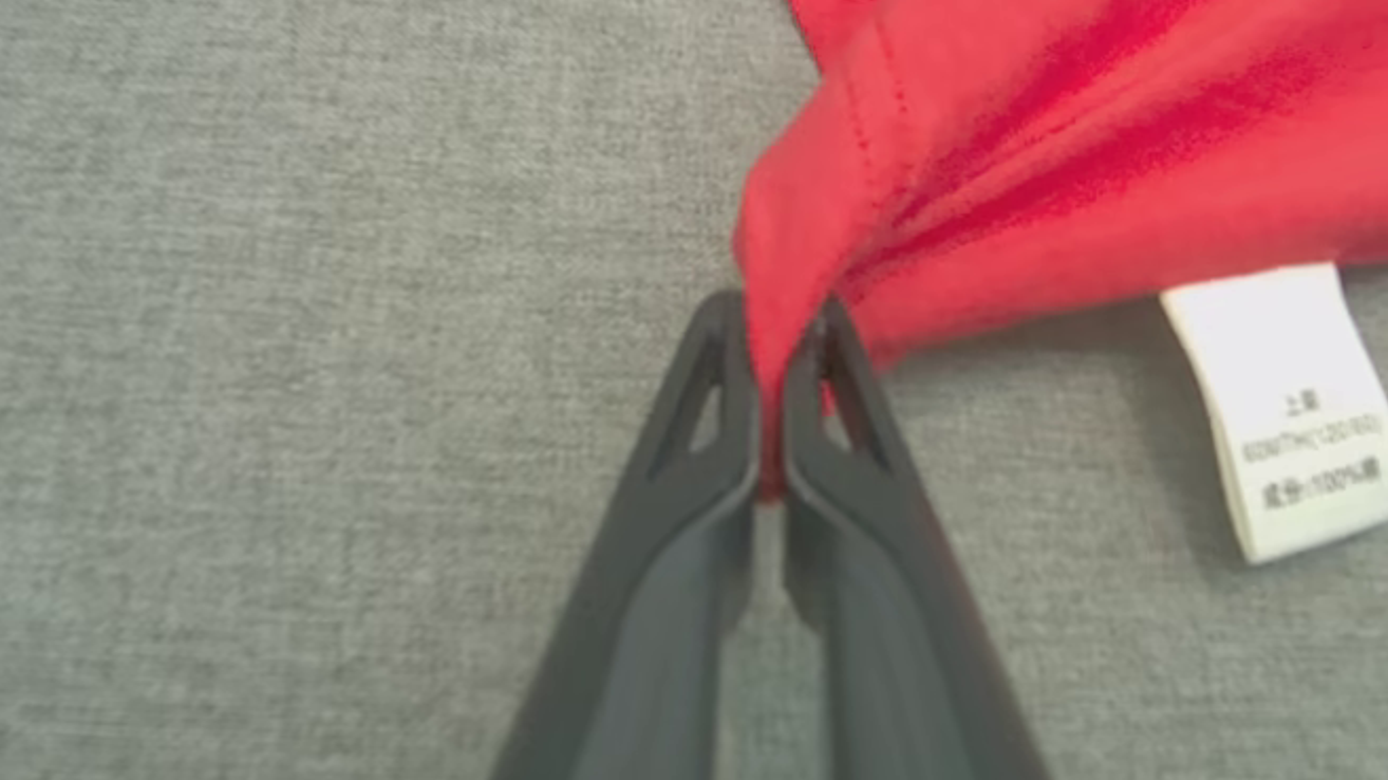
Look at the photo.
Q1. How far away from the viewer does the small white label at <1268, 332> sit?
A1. Close to 13 centimeters.

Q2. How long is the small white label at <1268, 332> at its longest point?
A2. I'd say 3 centimeters.

